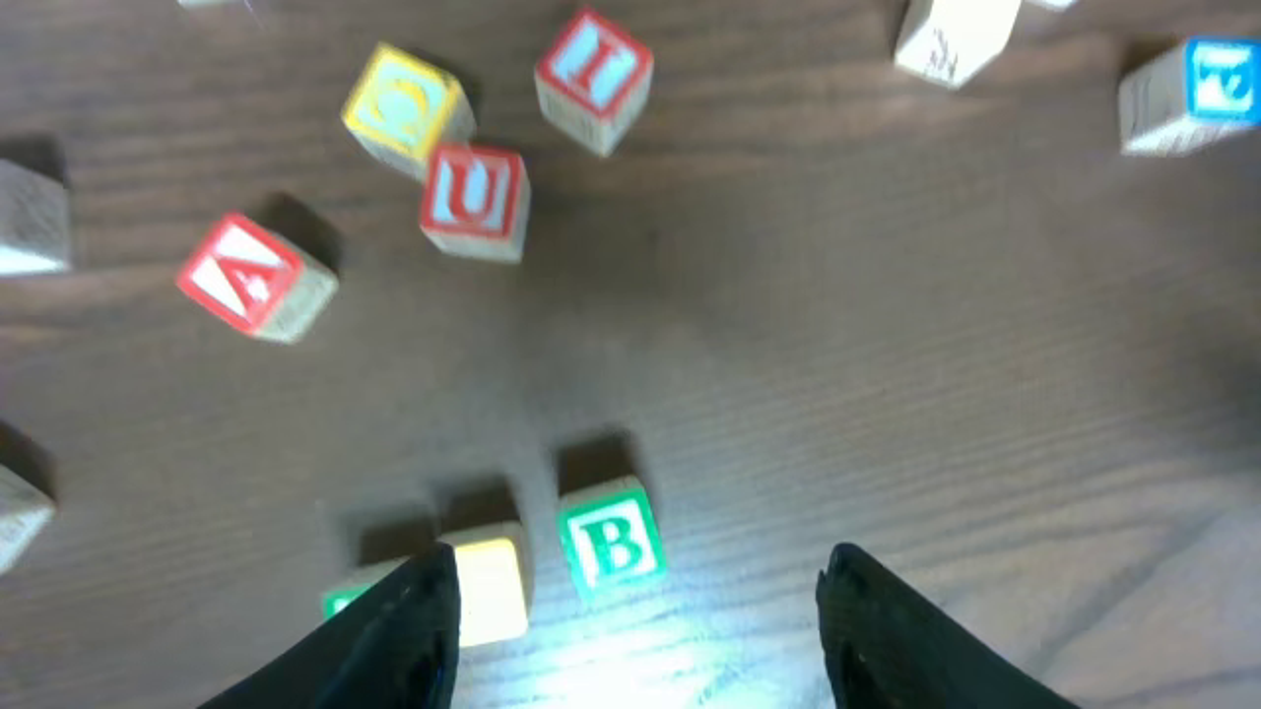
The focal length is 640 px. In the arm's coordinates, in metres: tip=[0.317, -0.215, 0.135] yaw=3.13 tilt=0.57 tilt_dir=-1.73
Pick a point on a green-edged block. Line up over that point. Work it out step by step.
Green-edged block: pixel (611, 540)
Where the gripper would land: (597, 495)
Gap right in the picture ≈ 0.004 m
Gap up in the picture ≈ -0.014 m
Picture right, in the arm's axes = (cos(yaw), sin(yaw)) = (cos(3.13), sin(3.13)) = (-1.000, 0.012)
Picture up, in the arm's axes = (-sin(yaw), cos(yaw)) = (-0.012, -1.000)
Move = gap right * picture right + gap up * picture up = 0.004 * (-1.000, 0.012) + (-0.014) * (-0.012, -1.000) = (-0.004, 0.014) m
New position = tip + move = (0.317, -0.215) + (-0.004, 0.014) = (0.313, -0.201) m
Distance to move = sqrt((-0.004)^2 + 0.014^2) = 0.015 m
Lined up already (within 0.02 m)? 0.015 < 0.02, so yes
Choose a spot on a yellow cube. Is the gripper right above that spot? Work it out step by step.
Yellow cube: pixel (408, 111)
Where the gripper would land: (597, 495)
Gap right in the picture ≈ -0.064 m
Gap up in the picture ≈ 0.124 m
Picture right, in the arm's axes = (cos(yaw), sin(yaw)) = (cos(3.13), sin(3.13)) = (-1.000, 0.012)
Picture up, in the arm's axes = (-sin(yaw), cos(yaw)) = (-0.012, -1.000)
Move = gap right * picture right + gap up * picture up = -0.064 * (-1.000, 0.012) + 0.124 * (-0.012, -1.000) = (0.063, -0.125) m
New position = tip + move = (0.317, -0.215) + (0.063, -0.125) = (0.380, -0.340) m
Distance to move = sqrt(0.063^2 + (-0.125)^2) = 0.140 m
Lined up (within 0.02 m)? 0.140 >= 0.02, so no
